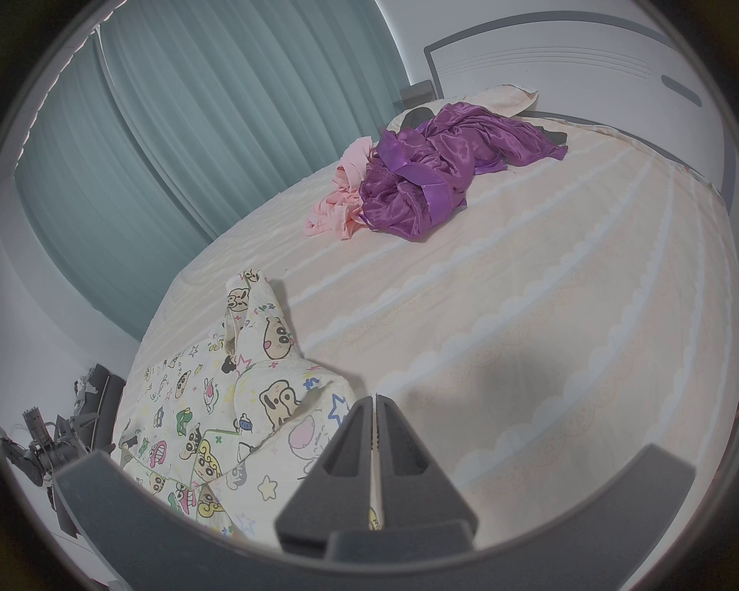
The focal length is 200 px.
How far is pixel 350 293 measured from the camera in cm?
22.2

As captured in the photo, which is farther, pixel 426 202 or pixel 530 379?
pixel 426 202

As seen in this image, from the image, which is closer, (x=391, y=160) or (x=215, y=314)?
(x=391, y=160)

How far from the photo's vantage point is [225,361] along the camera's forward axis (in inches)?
8.88

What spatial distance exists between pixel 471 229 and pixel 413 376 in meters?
0.181

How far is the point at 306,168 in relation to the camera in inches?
46.04

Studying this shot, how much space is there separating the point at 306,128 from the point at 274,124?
20.9 cm

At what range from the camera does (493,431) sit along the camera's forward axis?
9.8 centimetres

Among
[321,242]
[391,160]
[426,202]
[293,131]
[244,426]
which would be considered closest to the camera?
[244,426]

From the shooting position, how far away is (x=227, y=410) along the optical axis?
16.9 centimetres

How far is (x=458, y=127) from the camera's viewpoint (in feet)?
0.889

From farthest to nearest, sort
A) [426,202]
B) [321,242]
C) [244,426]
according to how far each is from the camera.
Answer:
[321,242] > [426,202] > [244,426]

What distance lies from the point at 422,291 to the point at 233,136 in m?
1.483

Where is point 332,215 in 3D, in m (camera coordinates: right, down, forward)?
(-0.057, -0.127, 0.297)

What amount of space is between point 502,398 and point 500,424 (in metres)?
0.017

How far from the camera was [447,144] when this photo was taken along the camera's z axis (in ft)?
0.919

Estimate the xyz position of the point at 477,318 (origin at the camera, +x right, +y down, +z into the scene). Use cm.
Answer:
(8.9, 1.8, 14.9)

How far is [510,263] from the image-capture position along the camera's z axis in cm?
16.6

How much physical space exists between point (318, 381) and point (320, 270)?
6.80 inches

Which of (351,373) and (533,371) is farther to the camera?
(351,373)

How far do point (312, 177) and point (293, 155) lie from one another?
523 millimetres

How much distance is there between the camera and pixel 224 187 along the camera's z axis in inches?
40.72

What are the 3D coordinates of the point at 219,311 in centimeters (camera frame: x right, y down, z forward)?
(-29.4, 3.1, 33.6)
